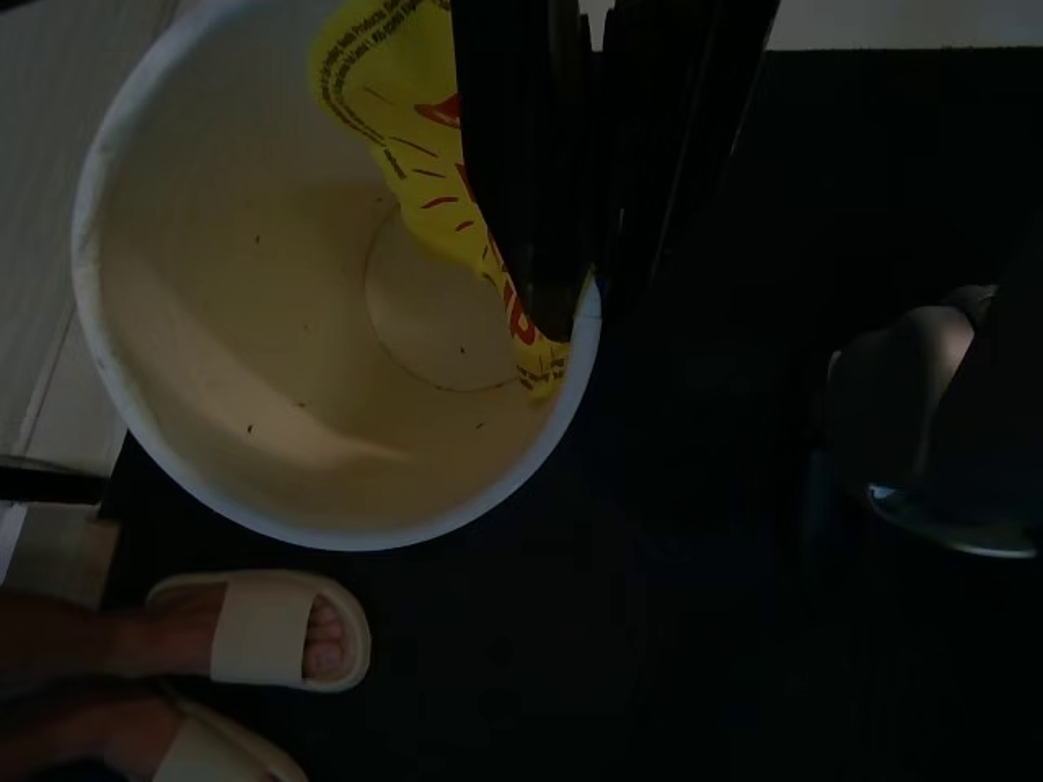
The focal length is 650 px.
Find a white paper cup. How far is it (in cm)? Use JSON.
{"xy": [233, 326], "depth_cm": 14.8}
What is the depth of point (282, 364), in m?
0.159
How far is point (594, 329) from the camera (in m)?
0.089
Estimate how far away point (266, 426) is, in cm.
14.6
